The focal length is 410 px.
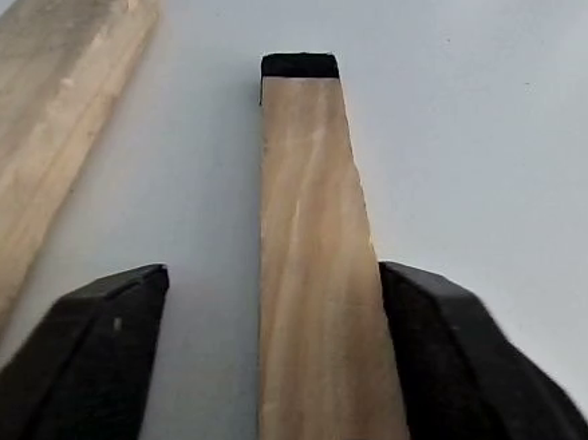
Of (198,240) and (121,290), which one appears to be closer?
(121,290)

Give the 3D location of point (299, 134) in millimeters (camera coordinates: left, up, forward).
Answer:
(-1, 24, 117)

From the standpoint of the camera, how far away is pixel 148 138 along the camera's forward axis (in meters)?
0.13

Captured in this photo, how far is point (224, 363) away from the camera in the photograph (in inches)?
3.61

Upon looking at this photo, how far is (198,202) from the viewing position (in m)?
0.12

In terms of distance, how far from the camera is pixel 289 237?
9.4 centimetres

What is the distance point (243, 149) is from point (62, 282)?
0.219 ft

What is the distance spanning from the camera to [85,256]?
0.10 metres

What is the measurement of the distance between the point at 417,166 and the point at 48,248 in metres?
0.11

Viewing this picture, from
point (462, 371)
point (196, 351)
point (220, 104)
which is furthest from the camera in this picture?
point (220, 104)

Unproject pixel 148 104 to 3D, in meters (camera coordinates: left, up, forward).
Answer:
(0.052, 0.041, 0.143)

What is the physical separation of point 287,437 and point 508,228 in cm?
8.5

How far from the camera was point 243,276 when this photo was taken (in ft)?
0.35

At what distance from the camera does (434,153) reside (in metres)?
0.13

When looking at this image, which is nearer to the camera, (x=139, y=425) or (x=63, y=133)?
(x=139, y=425)

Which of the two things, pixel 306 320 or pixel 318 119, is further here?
pixel 318 119

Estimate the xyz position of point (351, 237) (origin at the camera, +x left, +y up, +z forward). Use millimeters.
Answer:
(-13, -4, 95)

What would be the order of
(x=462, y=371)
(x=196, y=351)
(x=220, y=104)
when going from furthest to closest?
(x=220, y=104), (x=196, y=351), (x=462, y=371)

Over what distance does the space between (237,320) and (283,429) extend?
3.6cm

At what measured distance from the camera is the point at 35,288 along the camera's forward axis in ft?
0.32

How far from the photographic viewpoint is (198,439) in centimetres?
8.1

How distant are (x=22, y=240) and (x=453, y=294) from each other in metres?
0.10

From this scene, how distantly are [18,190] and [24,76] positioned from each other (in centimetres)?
4.0
